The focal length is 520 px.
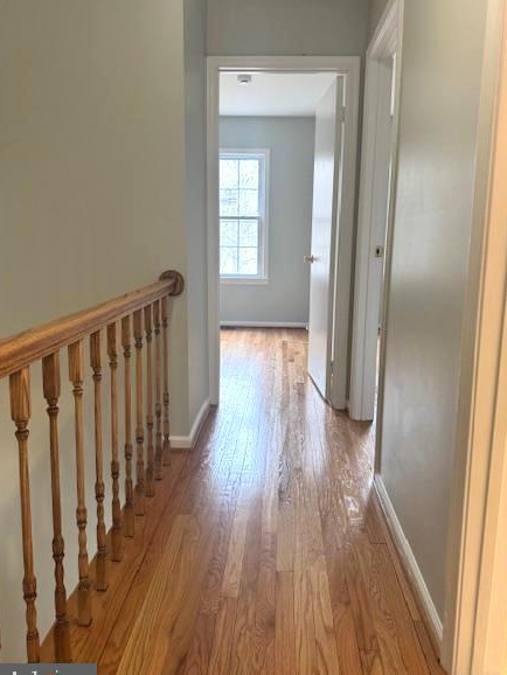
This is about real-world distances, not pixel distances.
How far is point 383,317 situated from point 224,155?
14.8 feet

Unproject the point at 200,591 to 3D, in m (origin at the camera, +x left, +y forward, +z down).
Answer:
(0.17, 1.70, 0.82)

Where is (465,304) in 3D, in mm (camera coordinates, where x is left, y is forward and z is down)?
(-522, 1280, -82)

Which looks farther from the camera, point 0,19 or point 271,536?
point 0,19

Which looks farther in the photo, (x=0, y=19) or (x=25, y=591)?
(x=0, y=19)

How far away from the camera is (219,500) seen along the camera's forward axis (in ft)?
7.49

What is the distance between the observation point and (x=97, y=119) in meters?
2.53

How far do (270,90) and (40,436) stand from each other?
3.74 metres

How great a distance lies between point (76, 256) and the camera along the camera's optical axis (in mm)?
2629

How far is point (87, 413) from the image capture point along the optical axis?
2.74 m

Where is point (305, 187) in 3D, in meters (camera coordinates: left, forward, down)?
(-0.62, 6.18, -1.79)

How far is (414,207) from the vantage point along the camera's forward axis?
1826 millimetres

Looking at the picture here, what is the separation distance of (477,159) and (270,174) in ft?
17.1

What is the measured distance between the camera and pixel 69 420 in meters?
2.76

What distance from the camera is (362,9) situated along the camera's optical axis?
2.99 meters

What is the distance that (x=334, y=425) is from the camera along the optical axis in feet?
10.5

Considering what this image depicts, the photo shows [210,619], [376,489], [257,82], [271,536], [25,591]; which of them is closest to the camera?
[25,591]

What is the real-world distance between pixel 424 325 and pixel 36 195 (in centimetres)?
200

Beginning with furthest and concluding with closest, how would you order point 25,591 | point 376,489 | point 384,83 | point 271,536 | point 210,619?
point 384,83
point 376,489
point 271,536
point 210,619
point 25,591

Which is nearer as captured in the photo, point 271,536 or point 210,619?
point 210,619

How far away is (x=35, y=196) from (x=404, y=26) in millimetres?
1856

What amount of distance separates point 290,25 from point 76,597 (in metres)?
3.08

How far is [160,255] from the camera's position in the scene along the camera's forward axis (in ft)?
8.60
